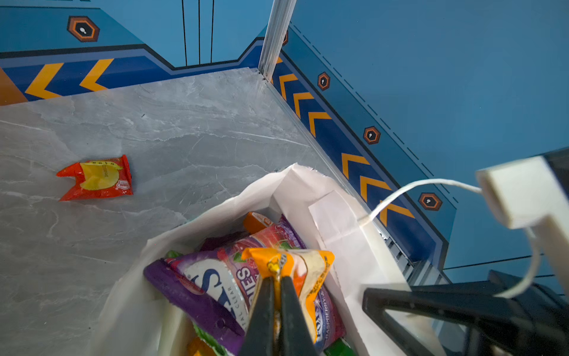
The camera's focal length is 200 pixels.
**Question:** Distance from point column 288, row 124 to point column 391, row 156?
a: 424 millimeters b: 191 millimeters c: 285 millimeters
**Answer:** c

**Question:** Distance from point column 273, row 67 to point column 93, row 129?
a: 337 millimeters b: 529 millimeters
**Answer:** b

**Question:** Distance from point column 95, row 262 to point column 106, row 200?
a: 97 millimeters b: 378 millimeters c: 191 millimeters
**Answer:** a

